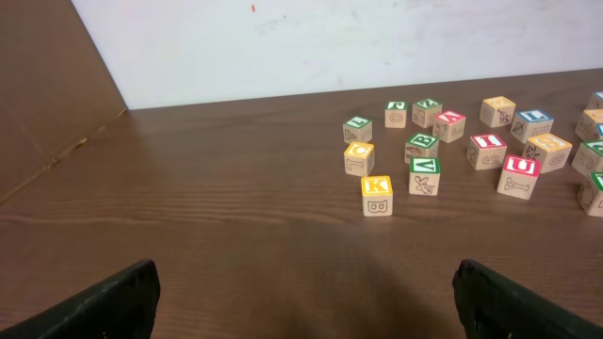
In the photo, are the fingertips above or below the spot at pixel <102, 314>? Above.
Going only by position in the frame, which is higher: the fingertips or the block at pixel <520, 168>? The block at pixel <520, 168>.
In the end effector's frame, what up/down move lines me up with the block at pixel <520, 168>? 6.1 centimetres down.
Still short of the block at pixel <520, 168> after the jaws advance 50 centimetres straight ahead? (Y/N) N.
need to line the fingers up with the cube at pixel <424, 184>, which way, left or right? Right.
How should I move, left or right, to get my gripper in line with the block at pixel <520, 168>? Right.
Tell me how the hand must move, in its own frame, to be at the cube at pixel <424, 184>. 13.0 centimetres right / 8.6 centimetres down / 21.8 centimetres forward.
